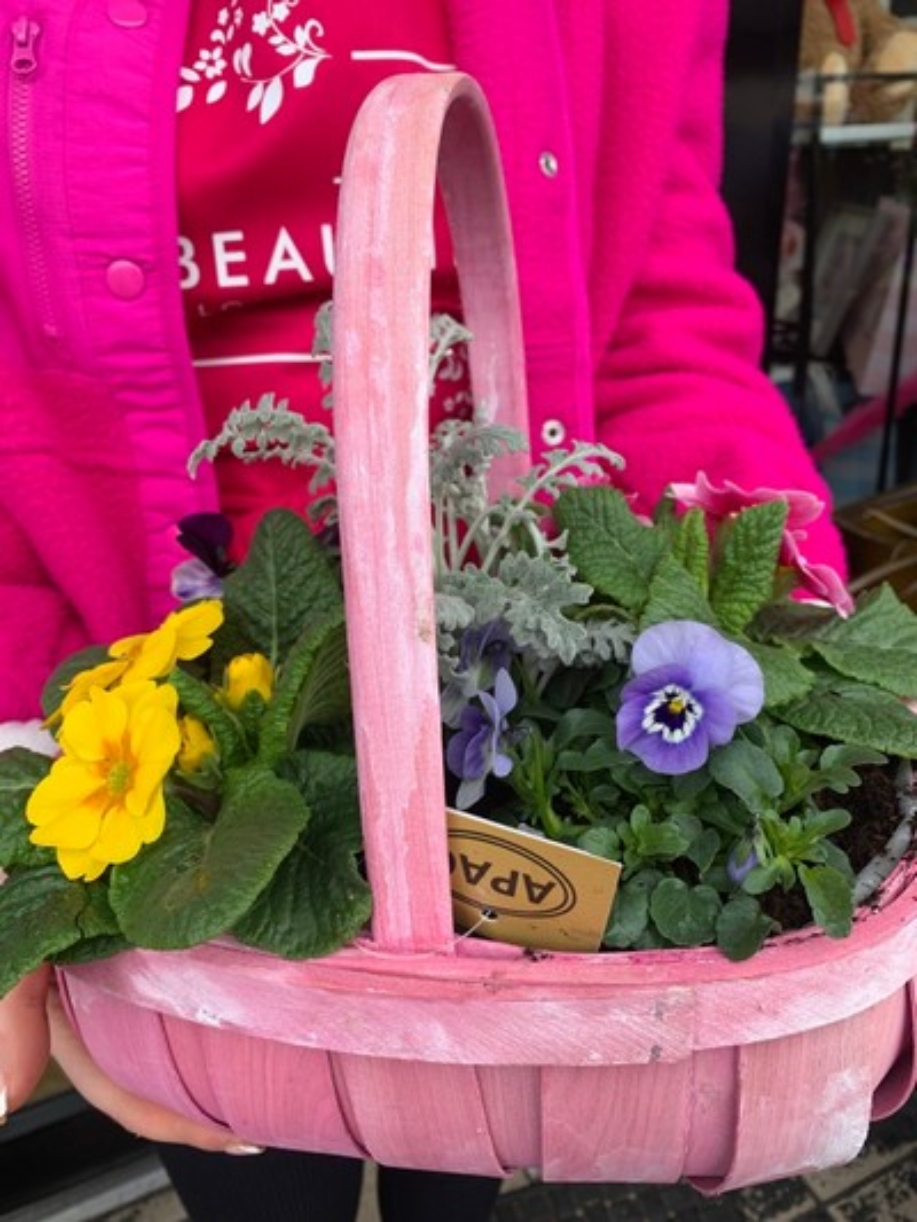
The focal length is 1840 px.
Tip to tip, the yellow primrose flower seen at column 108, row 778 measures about 7 centimetres.
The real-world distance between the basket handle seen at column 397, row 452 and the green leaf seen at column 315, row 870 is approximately 15 centimetres.
